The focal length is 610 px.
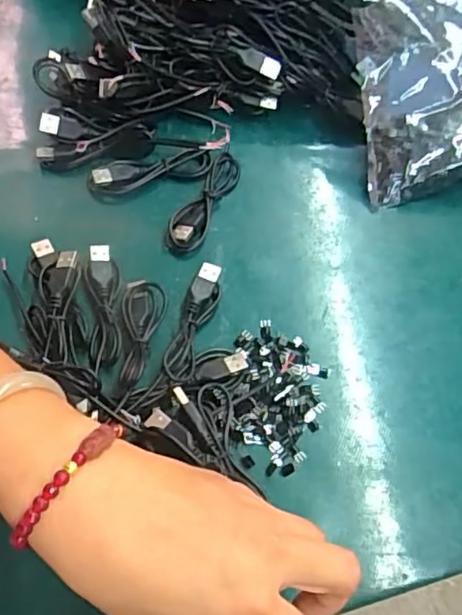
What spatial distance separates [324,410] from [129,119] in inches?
9.75

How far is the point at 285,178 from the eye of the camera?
45.1 centimetres

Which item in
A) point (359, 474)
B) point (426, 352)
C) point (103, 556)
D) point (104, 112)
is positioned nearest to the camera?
point (103, 556)

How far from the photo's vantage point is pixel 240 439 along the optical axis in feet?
1.166

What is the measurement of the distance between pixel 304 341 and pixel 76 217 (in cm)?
17.8

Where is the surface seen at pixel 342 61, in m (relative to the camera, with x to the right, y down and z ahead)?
(0.078, -0.175, 0.450)

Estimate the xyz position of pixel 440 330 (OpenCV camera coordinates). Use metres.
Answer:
(0.133, 0.016, 0.401)

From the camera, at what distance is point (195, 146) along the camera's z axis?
0.443 meters

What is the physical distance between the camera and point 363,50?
1.445ft

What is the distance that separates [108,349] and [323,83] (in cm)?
25.3

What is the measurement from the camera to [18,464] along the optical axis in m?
0.228

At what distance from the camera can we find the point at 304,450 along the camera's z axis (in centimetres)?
35.8

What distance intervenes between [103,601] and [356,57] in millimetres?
388

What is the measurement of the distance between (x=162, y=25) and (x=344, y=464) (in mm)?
338

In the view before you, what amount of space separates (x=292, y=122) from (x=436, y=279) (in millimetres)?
159

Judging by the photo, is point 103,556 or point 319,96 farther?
point 319,96

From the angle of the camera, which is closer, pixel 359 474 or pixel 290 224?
pixel 359 474

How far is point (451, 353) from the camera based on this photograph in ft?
1.295

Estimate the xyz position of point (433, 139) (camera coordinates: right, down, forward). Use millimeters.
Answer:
(134, -112, 425)

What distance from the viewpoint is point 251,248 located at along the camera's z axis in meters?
0.420

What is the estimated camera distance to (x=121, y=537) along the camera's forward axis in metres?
0.222

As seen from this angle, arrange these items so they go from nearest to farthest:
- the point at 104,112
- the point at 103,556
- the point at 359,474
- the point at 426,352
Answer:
the point at 103,556
the point at 359,474
the point at 426,352
the point at 104,112

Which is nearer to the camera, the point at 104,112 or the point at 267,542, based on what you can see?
the point at 267,542
